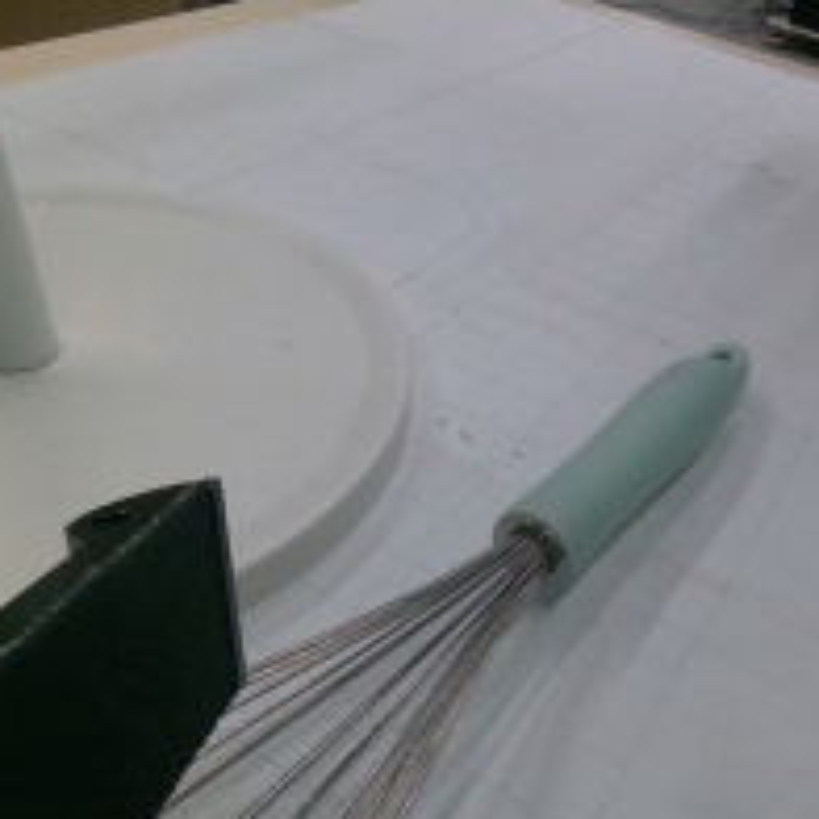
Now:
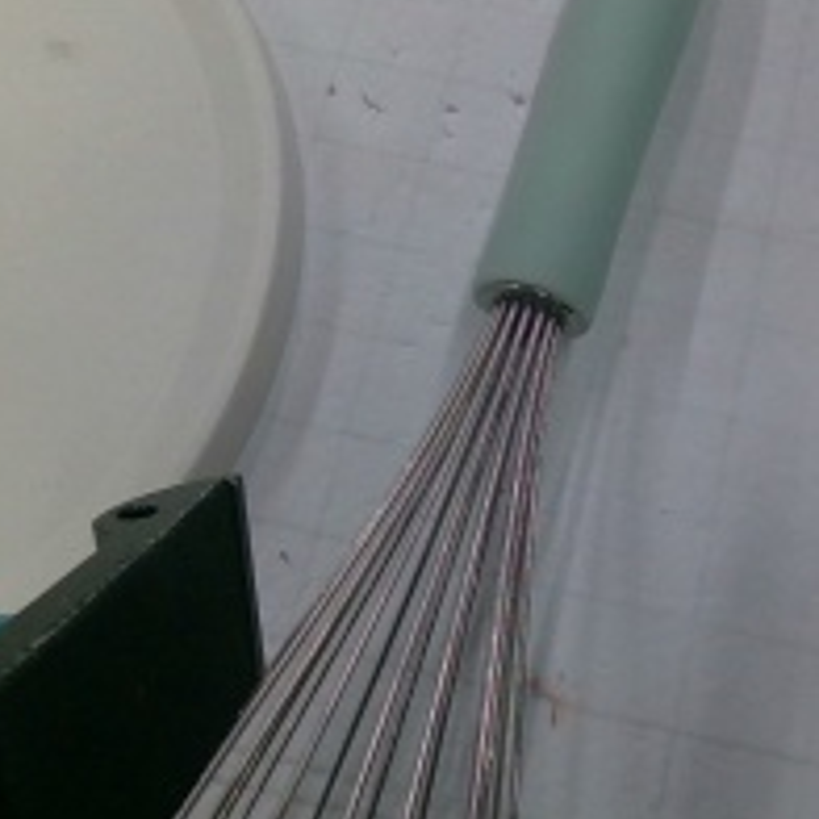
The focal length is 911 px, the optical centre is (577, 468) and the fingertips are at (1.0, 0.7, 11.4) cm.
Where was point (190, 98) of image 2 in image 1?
[350, 388]
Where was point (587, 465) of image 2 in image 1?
[534, 693]
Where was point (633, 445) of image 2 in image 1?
[577, 690]
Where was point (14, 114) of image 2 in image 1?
[238, 363]
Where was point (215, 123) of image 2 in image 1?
[359, 404]
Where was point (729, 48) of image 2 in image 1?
[726, 480]
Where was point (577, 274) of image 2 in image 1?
[578, 536]
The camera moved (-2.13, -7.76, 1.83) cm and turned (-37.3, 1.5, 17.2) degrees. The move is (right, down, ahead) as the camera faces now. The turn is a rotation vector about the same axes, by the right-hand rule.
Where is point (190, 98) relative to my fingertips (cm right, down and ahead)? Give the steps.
Same point in image 1: (350, 388)
Lens distortion: small
With the camera's turn undone = (350, 388) rotated by (37.3, -1.5, -17.2) degrees = (123, -236)
Shift in y = -236 − 98 = -334 px
Pixels from centre = -236 − 468 = -704 px
Depth = (focal length × move down − pixels from centre × move ahead) / shift = (911 × (-7.76) − (-704) × 1.83) / (-334) = (-7069.36 − (-1288.32)) / (-334) = -5781.04 / (-334) = 17.3 cm
Right of the camera = (x − centre x) × depth / focal length = (190 − 577) × 17.3 / 911 = -7.3 cm
Down from the camera = (y − centre y) × depth / focal length = (98 − 468) × 17.3 / 911 = -7.0 cm
From the fingertips = (right, down, depth) − fingertips = (-7.3, -7.0, 17.3) − (1.0, 0.7, 11.4) = (-8.3, -7.7, 5.9) cm
Between the fingers? no
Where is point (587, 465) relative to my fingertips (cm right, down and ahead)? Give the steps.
Same point in image 1: (534, 693)
Lens distortion: small
With the camera's turn undone = (534, 693) rotated by (37.3, -1.5, -17.2) degrees = (484, 90)
Shift in y = 90 − 465 = -375 px
Pixels from centre = 90 − 468 = -378 px
Depth = (focal length × move down − pixels from centre × move ahead) / shift = (911 × (-7.76) − (-378) × 1.83) / (-375) = (-7069.36 − (-691.74)) / (-375) = -6377.62 / (-375) = 17.0 cm
Right of the camera = (x − centre x) × depth / focal length = (587 − 577) × 17.0 / 911 = 0.2 cm
Down from the camera = (y − centre y) × depth / focal length = (465 − 468) × 17.0 / 911 = -0.1 cm
From the fingertips = (right, down, depth) − fingertips = (0.2, -0.1, 17.0) − (1.0, 0.7, 11.4) = (-0.8, -0.8, 5.6) cm
Between the fingers? no
